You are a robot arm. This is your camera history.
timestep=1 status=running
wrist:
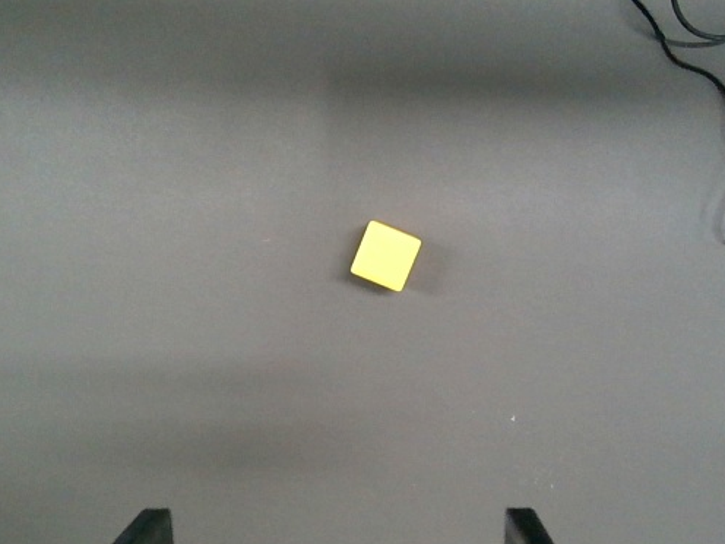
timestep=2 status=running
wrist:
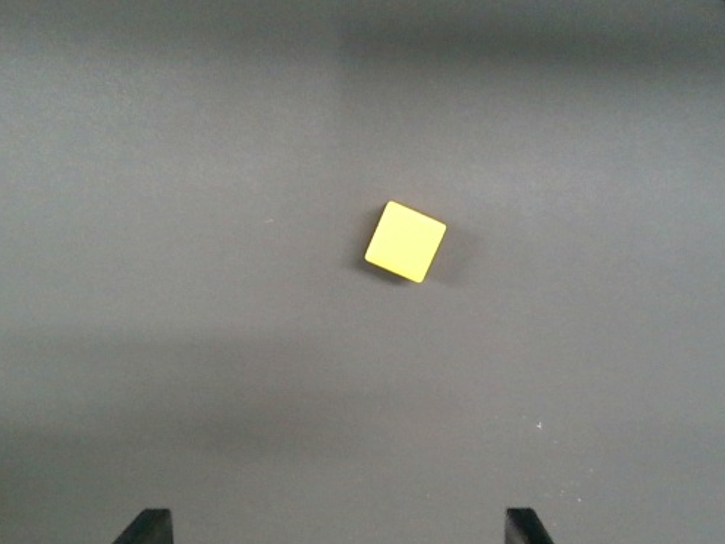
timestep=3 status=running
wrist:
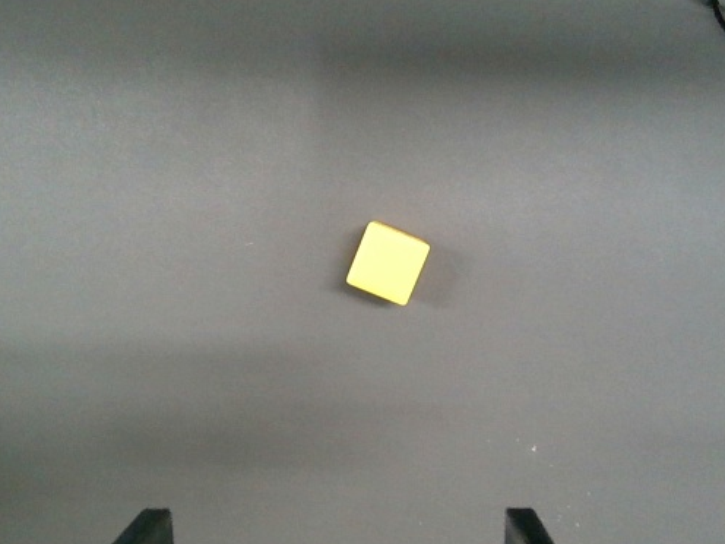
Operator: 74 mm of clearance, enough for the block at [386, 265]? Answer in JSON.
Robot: {"answer": true}
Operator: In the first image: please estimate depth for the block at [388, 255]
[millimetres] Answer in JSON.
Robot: {"answer_mm": 512}
